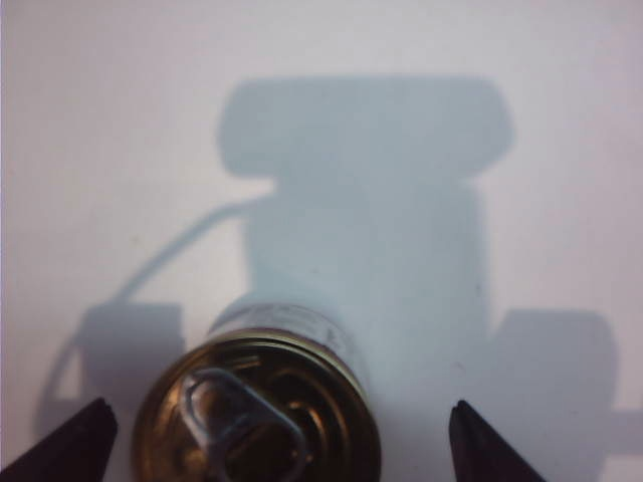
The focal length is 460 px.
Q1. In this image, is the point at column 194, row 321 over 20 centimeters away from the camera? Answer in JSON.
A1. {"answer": false}

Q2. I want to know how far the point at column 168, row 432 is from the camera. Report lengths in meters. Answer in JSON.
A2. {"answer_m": 0.106}

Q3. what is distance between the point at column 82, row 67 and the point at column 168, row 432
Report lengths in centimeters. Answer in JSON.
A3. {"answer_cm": 10.7}

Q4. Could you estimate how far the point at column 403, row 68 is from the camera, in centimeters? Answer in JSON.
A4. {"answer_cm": 13.4}

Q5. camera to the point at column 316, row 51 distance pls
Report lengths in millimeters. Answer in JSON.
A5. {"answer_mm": 134}

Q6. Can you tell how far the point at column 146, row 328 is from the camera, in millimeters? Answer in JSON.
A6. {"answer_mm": 140}

